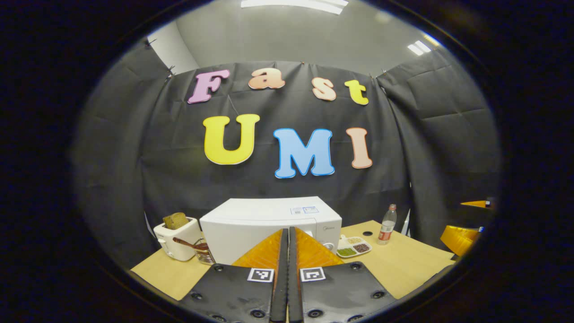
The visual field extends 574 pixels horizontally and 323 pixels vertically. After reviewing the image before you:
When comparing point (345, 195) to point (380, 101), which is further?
point (380, 101)

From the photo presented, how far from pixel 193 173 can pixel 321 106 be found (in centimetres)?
93.6

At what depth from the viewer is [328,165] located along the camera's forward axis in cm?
83.6

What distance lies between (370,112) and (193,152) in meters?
1.288

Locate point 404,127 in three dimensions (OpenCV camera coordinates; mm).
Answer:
(936, -340, 825)

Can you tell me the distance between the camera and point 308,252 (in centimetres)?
9.3

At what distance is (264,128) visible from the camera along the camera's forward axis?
817 millimetres

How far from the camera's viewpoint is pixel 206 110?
75.7cm

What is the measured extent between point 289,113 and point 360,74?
96.7cm

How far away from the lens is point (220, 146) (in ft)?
2.468

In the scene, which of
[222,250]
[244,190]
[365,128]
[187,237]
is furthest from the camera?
[365,128]

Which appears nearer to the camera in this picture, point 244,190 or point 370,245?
point 370,245

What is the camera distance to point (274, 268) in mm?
71

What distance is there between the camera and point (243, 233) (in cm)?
35.2

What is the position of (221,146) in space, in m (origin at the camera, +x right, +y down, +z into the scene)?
(-0.374, -0.121, 0.754)

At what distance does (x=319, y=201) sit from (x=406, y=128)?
99.3 centimetres

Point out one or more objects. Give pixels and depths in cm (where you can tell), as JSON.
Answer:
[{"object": "white toaster", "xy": [186, 232], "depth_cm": 42.5}, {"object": "microwave", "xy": [269, 224], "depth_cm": 35.7}, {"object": "plain grey wall", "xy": [287, 36]}, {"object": "plastic bottle", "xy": [386, 220], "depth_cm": 46.7}, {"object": "table", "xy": [404, 264]}]

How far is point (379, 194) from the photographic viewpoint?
824 millimetres
